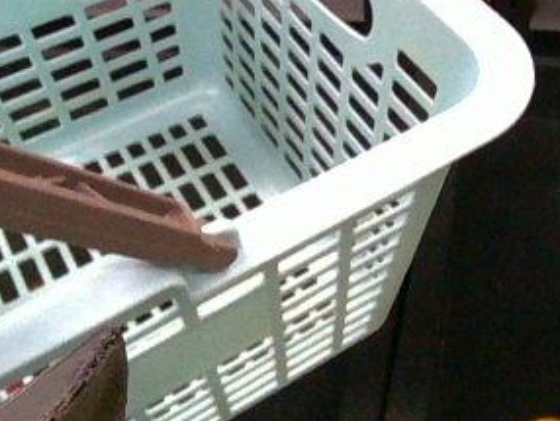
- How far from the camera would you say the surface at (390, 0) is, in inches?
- It's about 11.0 in away.
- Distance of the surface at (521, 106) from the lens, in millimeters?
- That's 228 mm.
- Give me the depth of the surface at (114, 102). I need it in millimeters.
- It's roughly 475 mm from the lens.
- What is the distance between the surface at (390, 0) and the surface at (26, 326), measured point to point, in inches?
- The distance is about 6.5 in.
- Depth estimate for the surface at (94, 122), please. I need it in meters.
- Close to 0.476 m.
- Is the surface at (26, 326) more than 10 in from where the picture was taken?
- nope
